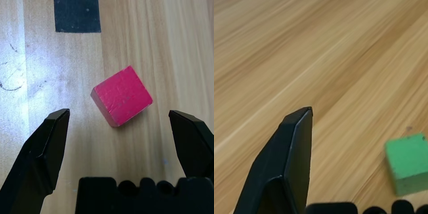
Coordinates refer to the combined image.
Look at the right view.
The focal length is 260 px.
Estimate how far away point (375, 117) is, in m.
0.318
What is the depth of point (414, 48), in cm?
39.9
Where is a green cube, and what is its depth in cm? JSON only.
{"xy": [411, 164], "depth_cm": 23.1}
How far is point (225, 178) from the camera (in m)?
0.278
